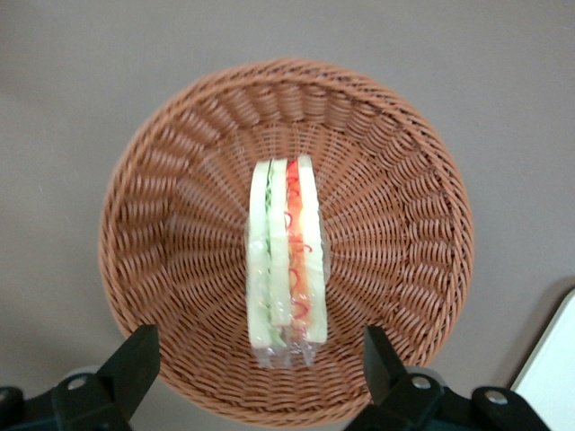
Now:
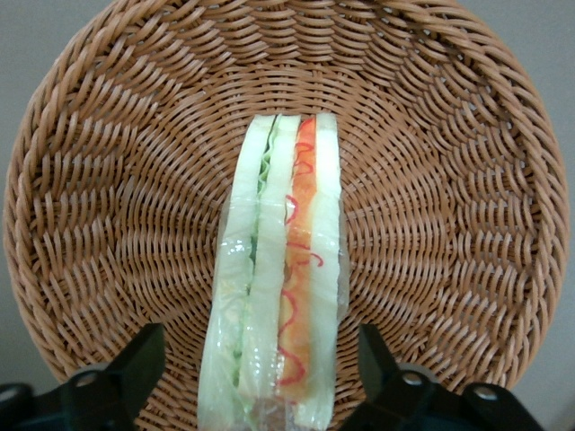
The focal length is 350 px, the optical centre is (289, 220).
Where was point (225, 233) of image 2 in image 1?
[249, 238]
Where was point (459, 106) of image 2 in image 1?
[390, 140]
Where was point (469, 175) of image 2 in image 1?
[406, 183]
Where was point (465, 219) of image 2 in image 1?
[410, 214]
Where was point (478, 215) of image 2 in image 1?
[417, 209]
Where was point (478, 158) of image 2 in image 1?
[409, 171]
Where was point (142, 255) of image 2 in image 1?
[187, 268]
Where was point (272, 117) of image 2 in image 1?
[268, 161]
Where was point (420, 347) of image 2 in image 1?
[395, 310]
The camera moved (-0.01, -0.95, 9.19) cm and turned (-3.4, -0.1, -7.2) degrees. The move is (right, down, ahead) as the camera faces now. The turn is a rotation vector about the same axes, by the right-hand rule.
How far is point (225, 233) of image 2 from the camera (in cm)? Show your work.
Same point in image 1: (249, 238)
Lens distortion: small
Without the rotation = (249, 238) rotated by (3.4, 0.1, 7.2) degrees = (249, 212)
Disparity in x = 249 - 225 = 24 px
Pixels from centre = 249 - 289 = -40 px
Depth = (focal length * move right - pixels from centre * move ahead) / disparity = (350 * (-0.01) - (-40) * 9.19) / 24 = (-3.5 - (-367.6)) / 24 = 364.1 / 24 = 15.2 cm
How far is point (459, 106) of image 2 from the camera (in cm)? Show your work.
Same point in image 1: (390, 140)
Lens distortion: small
Without the rotation = (390, 140) rotated by (3.4, 0.1, 7.2) degrees = (403, 131)
Disparity in x = 403 - 459 = -56 px
Pixels from centre = 403 - 289 = 114 px
Depth = (focal length * move right - pixels from centre * move ahead) / disparity = (350 * (-0.01) - 114 * 9.19) / (-56) = (-3.5 - 1047.66) / (-56) = -1051.16 / (-56) = 18.8 cm
